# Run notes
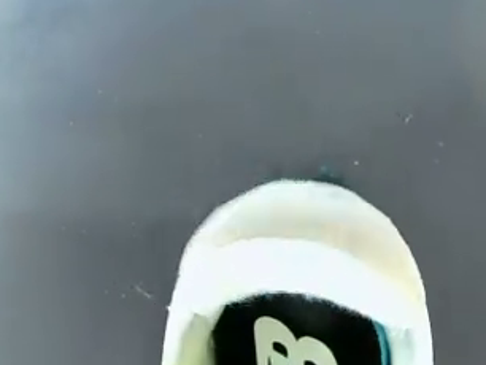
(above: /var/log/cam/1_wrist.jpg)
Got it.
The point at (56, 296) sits 18.8 centimeters from the camera.
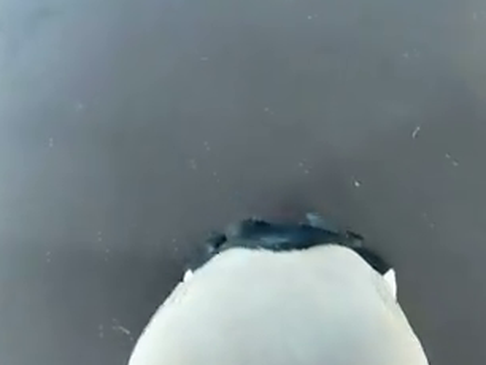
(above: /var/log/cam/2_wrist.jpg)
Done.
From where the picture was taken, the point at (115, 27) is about 19.8 centimeters away.
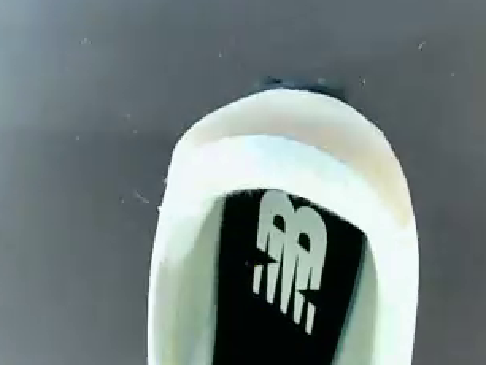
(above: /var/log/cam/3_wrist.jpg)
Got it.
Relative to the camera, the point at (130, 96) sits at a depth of 19.1 centimeters.
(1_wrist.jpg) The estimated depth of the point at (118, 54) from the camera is 22.0 centimeters.
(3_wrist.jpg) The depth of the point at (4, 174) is 21.4 centimeters.
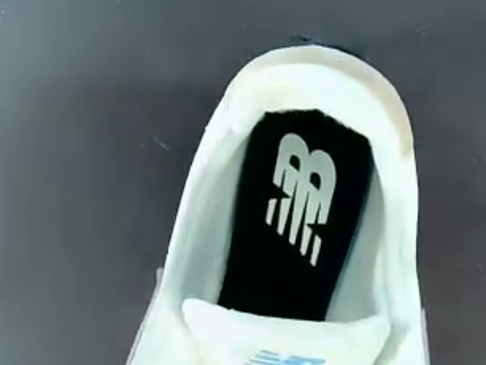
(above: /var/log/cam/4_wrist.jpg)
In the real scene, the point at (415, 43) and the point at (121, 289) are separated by 25.8 centimeters, point to point.
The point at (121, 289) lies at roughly 22.1 centimeters from the camera.
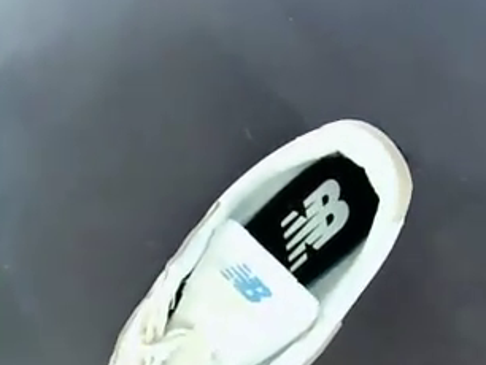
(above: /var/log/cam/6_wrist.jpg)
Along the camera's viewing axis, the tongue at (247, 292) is 15.6 centimeters out.
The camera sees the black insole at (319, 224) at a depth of 20.4 centimeters.
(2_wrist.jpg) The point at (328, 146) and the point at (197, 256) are 8.1 centimeters apart.
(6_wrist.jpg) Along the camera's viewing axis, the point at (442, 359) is 20.7 centimeters out.
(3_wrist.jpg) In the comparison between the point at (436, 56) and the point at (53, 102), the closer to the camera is the point at (436, 56).
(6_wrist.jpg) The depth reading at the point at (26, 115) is 33.6 centimeters.
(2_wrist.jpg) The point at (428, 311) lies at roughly 13.2 centimeters from the camera.
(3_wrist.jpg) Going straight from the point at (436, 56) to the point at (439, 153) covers 5.7 centimeters.
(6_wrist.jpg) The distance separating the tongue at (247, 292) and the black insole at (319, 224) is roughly 7.2 centimeters.
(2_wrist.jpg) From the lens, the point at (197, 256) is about 15.5 centimeters away.
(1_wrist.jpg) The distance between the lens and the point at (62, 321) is 18.3 centimeters.
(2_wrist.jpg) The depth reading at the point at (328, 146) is 15.7 centimeters.
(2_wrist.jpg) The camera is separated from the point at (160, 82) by 18.0 centimeters.
